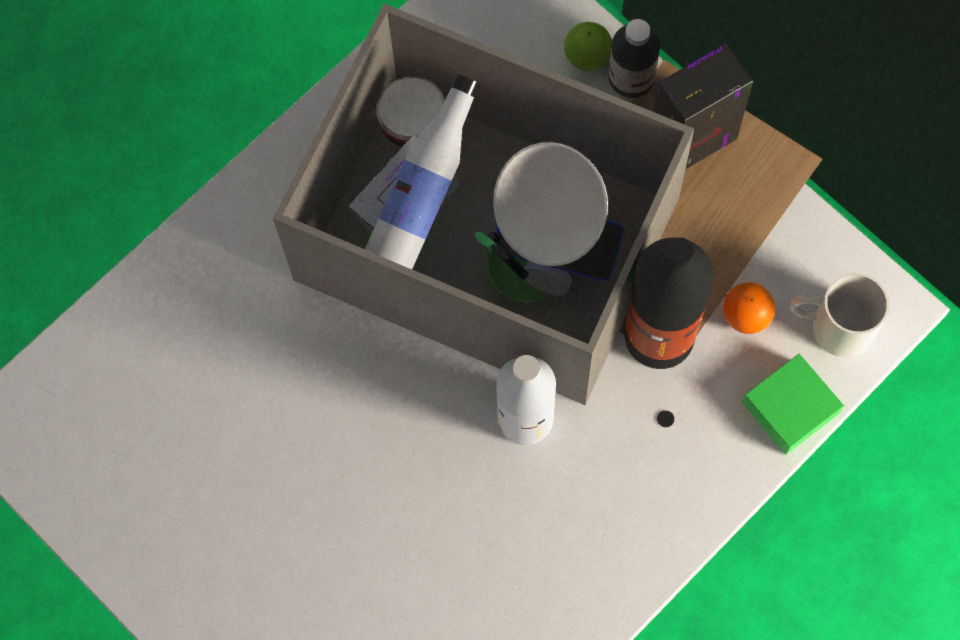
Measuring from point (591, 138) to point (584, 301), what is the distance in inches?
8.01

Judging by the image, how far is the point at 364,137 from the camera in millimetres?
2449

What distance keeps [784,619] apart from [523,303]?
2.911 ft

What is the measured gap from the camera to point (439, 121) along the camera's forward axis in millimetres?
2243

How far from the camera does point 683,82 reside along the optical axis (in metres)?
2.317

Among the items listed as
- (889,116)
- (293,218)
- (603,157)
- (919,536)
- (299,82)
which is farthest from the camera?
(299,82)

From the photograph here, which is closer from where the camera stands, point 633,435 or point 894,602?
point 633,435

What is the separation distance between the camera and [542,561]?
2322 mm

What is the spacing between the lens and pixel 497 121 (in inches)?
97.15

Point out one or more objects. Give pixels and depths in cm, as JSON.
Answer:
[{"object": "bolt", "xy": [510, 260], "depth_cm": 228.8}]

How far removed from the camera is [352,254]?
2.221 meters

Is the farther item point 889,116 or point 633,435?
point 889,116

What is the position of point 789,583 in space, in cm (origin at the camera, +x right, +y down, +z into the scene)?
(48.7, 41.5, 304.4)

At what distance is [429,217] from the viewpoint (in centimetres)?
224.6

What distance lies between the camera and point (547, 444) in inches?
93.15

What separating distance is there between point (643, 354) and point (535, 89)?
1.138ft

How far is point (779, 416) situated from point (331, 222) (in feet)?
2.010

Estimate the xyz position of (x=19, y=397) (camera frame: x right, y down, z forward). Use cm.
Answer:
(-57.0, 9.6, 239.6)
